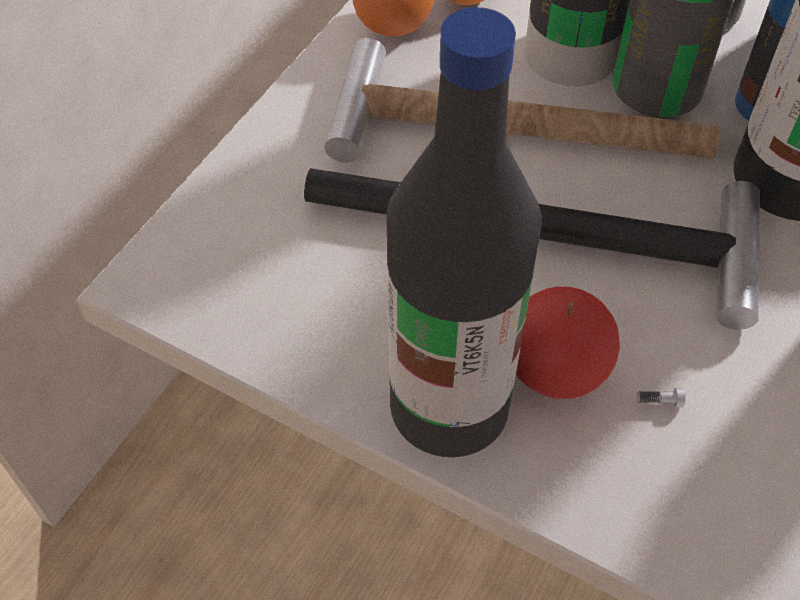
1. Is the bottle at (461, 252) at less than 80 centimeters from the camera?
yes
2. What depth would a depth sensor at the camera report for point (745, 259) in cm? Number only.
68.8
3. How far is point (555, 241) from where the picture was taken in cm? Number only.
72.0
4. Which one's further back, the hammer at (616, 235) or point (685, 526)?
hammer at (616, 235)
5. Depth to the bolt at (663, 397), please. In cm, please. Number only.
64.7
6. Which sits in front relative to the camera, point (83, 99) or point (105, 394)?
point (83, 99)
